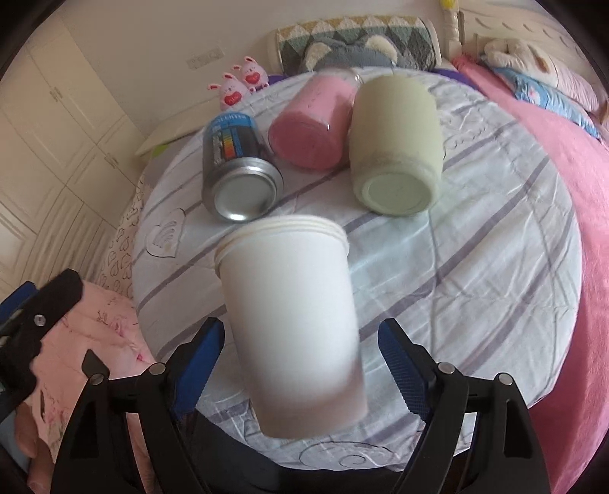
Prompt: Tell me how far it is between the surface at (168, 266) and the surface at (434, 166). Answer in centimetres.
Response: 23.1 centimetres

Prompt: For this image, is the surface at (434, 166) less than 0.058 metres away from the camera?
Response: nope

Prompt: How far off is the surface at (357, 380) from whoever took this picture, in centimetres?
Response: 9.1 centimetres

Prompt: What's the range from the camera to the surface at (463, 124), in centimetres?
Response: 18.7 centimetres

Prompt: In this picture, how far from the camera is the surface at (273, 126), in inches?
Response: 6.8 inches

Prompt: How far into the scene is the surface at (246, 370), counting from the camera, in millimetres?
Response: 96 millimetres

